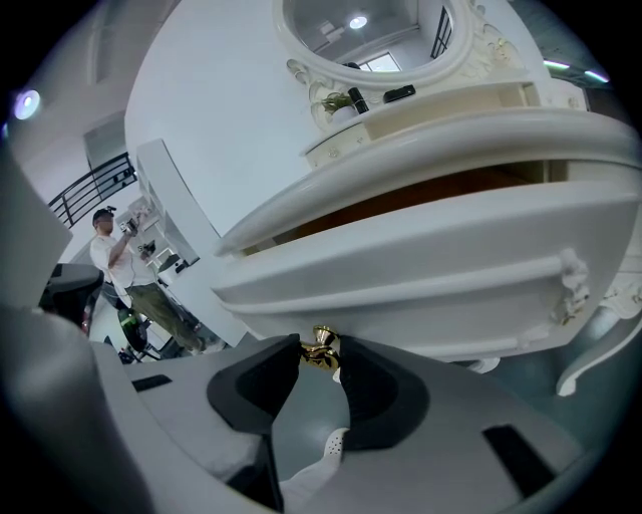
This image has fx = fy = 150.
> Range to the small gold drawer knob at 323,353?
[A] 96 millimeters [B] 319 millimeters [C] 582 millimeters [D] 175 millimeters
A
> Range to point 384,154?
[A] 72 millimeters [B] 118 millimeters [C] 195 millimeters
A
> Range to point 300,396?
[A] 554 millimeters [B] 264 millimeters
A
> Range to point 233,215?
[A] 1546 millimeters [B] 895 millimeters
B
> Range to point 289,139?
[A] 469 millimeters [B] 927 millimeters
A
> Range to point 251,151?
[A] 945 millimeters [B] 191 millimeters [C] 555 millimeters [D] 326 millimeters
C
